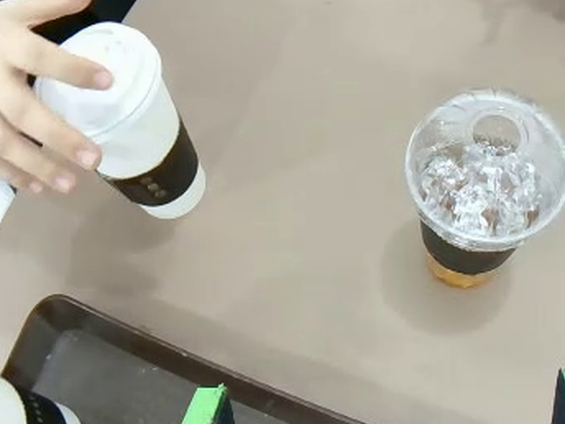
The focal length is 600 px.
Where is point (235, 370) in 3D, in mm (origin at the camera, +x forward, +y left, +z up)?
(413, 34, -113)

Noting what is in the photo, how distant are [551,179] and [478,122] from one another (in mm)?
51

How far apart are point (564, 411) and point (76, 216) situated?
47.4cm

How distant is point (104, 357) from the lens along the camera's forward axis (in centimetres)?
45.8

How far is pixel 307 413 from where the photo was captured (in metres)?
0.40

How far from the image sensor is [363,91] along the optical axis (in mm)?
514

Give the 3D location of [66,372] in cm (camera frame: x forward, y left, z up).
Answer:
(45.7, 17.9, -13.2)

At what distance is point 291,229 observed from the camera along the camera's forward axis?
0.47m

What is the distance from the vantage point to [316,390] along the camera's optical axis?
42.2 centimetres

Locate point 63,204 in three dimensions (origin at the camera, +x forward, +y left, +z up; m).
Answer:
(0.523, 0.202, 0.007)

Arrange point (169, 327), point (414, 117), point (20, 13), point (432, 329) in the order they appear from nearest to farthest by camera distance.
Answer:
point (20, 13) → point (432, 329) → point (169, 327) → point (414, 117)

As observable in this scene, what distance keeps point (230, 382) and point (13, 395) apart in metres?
0.15

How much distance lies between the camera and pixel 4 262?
51.1cm

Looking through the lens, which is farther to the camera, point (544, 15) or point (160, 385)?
point (544, 15)

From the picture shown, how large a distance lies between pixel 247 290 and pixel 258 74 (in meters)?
0.20

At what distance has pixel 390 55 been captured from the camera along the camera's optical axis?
52.5cm

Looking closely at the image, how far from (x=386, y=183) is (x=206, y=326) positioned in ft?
0.60

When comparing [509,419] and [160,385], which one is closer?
[509,419]

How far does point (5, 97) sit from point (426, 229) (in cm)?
26.6

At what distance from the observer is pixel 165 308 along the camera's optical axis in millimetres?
467

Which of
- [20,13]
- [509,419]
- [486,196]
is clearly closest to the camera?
[486,196]

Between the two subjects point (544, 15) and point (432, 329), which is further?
point (544, 15)

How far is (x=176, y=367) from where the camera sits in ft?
1.43
